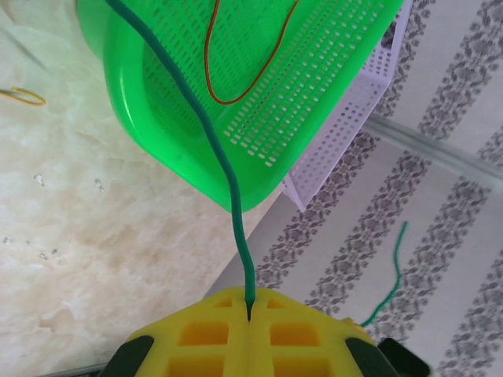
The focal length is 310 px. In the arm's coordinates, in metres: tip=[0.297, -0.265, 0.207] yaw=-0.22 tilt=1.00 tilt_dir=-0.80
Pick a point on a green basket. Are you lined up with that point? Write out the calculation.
Green basket: at (266, 129)
Where the gripper would land if lowered vertically: left of the picture
Error right in the picture: about 0.203 m
Error up in the picture: about -0.147 m
Picture right, in the arm's axes = (cos(yaw), sin(yaw)) = (cos(-0.22), sin(-0.22)) = (0.976, -0.218)
Picture up, in the arm's axes = (-sin(yaw), cos(yaw)) = (0.218, 0.976)
Move = error right * picture right + error up * picture up = 0.203 * (0.976, -0.218) + (-0.147) * (0.218, 0.976) = (0.166, -0.188) m
New position = tip + move = (0.297, -0.265) + (0.166, -0.188) = (0.463, -0.453) m
Length of the move = sqrt(0.166^2 + (-0.188)^2) = 0.251 m
Lined up (within 0.02 m)? 0.251 >= 0.02, so no
